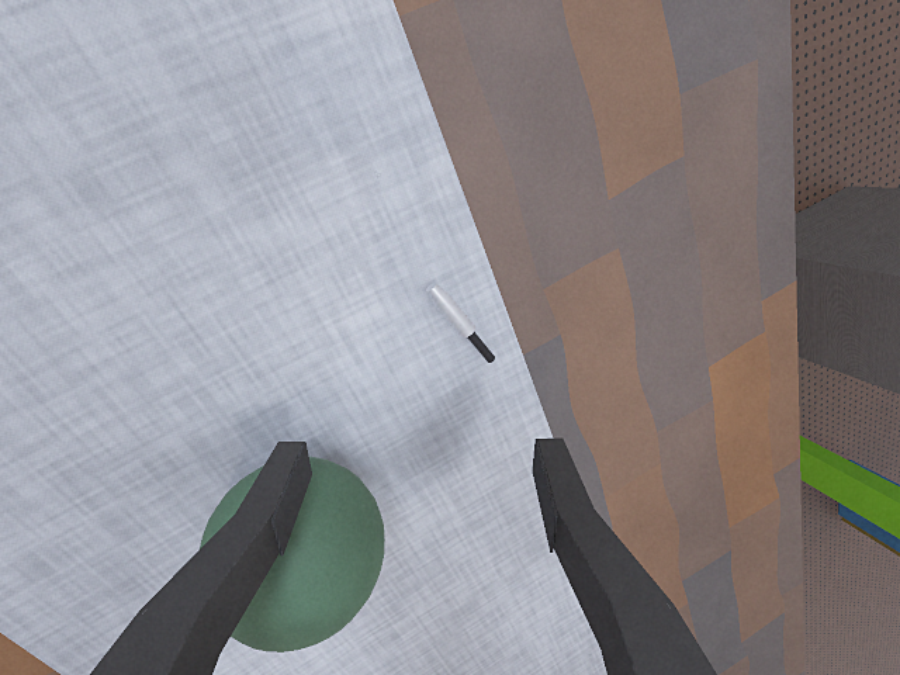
- Which lies nearer to the arm's fingertips, the ball or the spot at pixel <207, 483>? Tell me briefly.
- The ball is nearest.
- How far sideways must you move the gripper to be aligned with the plug? Tell me briefly.
- That's 1.2 centimeters right.
- Estimate the camera's range to the plug. Tell me briefly.
- The plug sits about 17.9 centimeters away.
- From the tips of the fingers, how far is it to the spot at pixel <656, 298>? Tell me briefly.
- I'd put it at 14.1 centimeters.
- For the plug, give the up-or-down offset from the gripper's boresight in the wrist image. Tell me briefly.
- Shift 2.5 centimeters up to line up.
- Along the approach direction, how far is the spot at pixel <55, 161> past the fingertips? Tell me briefly.
- Something like 2.7 centimeters.
